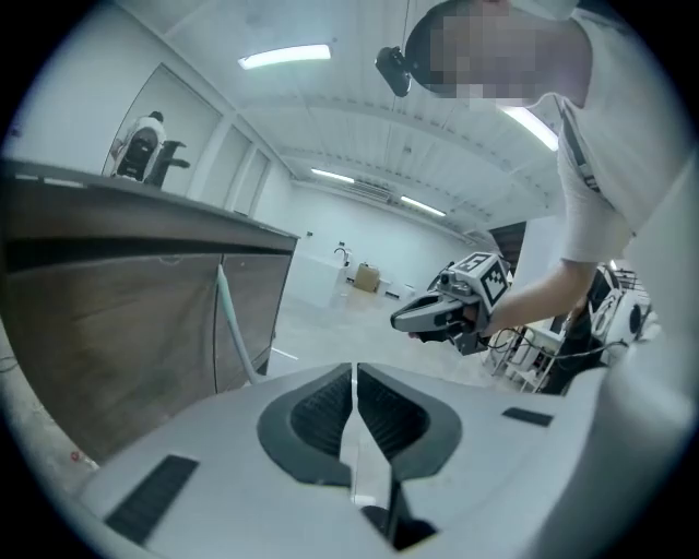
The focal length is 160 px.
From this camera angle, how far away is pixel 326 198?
509.3cm

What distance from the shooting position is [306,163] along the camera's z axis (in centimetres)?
400.3

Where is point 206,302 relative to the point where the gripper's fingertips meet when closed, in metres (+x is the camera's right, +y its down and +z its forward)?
(-0.332, -0.002, 0.184)

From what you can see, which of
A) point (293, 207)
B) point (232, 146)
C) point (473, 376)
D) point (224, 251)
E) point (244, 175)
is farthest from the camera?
point (293, 207)

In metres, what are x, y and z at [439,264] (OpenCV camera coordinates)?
(2.853, -0.503, 5.061)

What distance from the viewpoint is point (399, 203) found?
4.78m

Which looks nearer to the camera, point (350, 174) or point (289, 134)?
point (289, 134)

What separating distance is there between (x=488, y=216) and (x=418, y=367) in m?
4.29

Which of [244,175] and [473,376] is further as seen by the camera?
[244,175]

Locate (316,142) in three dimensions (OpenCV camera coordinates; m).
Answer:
(-0.860, -3.224, 3.152)

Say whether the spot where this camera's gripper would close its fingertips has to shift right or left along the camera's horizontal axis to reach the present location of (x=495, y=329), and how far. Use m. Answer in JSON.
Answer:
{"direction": "right", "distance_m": 0.244}

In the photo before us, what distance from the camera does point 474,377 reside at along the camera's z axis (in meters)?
1.49

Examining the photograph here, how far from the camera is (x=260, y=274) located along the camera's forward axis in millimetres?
497

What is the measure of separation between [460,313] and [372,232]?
5.18m

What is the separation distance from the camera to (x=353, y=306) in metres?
2.88

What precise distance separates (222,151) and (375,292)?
5372mm

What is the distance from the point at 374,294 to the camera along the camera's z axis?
4.74m

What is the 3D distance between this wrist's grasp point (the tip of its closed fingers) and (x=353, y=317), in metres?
2.23

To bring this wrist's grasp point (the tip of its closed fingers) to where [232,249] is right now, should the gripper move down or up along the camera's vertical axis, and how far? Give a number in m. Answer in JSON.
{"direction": "up", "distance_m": 0.125}

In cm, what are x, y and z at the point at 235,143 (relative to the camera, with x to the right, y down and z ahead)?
(-267.4, -311.3, 262.5)

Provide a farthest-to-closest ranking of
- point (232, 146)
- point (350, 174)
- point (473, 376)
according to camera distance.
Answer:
point (350, 174)
point (232, 146)
point (473, 376)

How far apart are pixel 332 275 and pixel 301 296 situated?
0.52 m

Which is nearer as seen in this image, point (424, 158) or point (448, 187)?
point (424, 158)

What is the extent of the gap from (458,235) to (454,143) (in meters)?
3.54

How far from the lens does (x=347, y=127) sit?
95.23 inches

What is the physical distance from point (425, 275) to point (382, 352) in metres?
4.22

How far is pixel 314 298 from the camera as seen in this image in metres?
2.18
